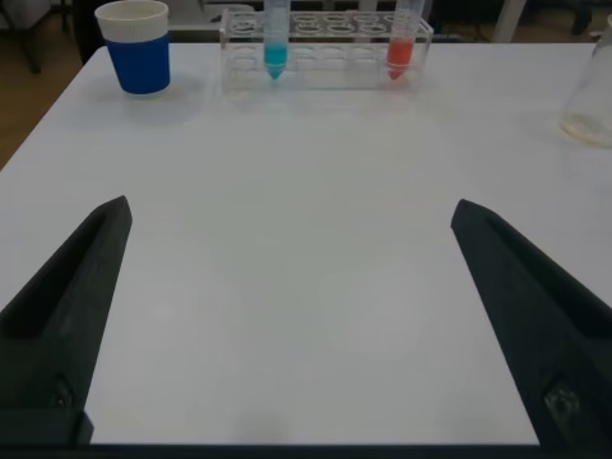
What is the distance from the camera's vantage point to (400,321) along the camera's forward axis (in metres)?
0.274

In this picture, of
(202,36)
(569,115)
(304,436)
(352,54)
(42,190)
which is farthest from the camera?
(202,36)

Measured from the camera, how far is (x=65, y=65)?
2.215 m

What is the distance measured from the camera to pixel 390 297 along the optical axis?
0.287 m

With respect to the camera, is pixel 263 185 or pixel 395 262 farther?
pixel 263 185

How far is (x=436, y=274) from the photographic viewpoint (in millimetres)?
306

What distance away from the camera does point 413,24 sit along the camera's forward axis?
0.468 m

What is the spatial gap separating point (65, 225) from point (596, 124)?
0.501 metres

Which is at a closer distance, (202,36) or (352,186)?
(352,186)

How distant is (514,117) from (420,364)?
35.1 cm

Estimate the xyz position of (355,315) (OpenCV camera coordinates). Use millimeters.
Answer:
(31, 56, 274)

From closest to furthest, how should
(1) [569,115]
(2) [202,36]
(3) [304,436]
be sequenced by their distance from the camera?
(3) [304,436], (1) [569,115], (2) [202,36]

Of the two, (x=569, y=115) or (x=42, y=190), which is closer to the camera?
(x=42, y=190)

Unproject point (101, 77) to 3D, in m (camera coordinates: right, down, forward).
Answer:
(-0.263, -0.197, 0.502)

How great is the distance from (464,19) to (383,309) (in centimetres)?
338.8

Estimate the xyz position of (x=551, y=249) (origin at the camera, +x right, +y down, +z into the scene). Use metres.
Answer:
(0.186, 0.015, 0.335)

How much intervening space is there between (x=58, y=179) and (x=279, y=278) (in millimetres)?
230

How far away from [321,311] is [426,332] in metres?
0.067

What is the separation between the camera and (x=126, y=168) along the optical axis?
36.8 cm

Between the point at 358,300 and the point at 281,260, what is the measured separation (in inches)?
2.45

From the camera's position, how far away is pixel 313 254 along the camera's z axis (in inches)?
12.21

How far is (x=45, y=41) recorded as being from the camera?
8.128ft

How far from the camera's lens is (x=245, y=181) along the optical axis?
36.8 cm
